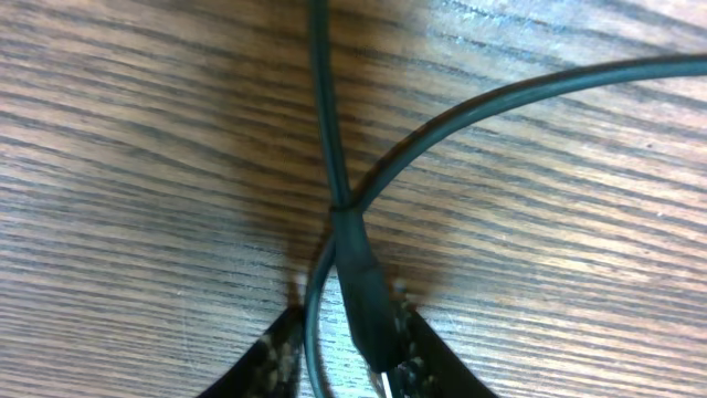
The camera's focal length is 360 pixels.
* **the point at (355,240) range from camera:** 82 mm
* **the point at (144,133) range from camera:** 77 mm
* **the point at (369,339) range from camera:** 85 mm
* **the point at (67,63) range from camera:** 72 mm
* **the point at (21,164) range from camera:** 80 mm
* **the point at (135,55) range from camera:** 71 mm
